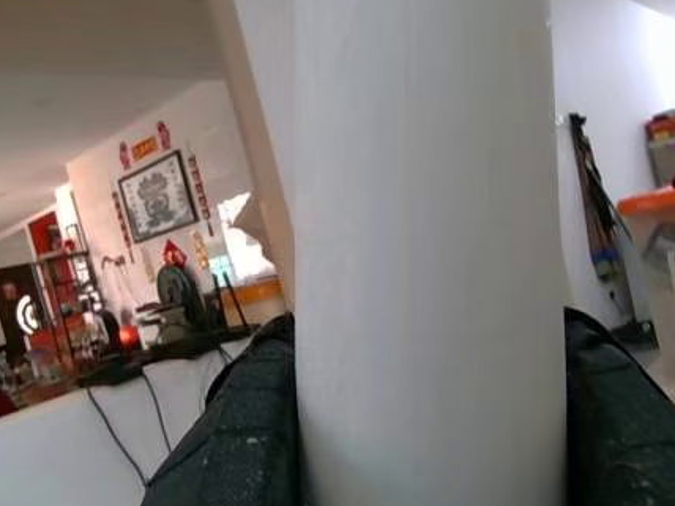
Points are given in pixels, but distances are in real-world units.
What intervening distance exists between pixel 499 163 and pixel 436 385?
0.02m

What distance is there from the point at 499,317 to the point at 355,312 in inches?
0.58

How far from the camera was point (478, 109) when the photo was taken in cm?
6.5

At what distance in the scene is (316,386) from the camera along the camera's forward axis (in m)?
0.07

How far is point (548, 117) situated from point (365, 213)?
2.3 centimetres

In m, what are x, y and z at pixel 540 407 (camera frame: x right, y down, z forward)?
(0.022, 0.017, 0.067)

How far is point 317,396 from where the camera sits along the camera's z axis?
0.07 m

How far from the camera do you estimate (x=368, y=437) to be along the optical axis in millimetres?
66

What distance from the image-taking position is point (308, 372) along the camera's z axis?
0.07 metres

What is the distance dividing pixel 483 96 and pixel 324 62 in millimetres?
17

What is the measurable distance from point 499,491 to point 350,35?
50mm

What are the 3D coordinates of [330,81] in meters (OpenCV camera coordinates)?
(-0.001, -0.018, 0.069)

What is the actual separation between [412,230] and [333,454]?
0.083 feet

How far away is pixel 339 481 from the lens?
68 millimetres

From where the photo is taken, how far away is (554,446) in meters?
0.07

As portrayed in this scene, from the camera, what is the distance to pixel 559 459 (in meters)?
0.07

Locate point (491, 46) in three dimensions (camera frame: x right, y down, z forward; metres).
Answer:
(0.016, -0.021, 0.066)

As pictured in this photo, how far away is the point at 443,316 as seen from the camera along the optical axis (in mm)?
65
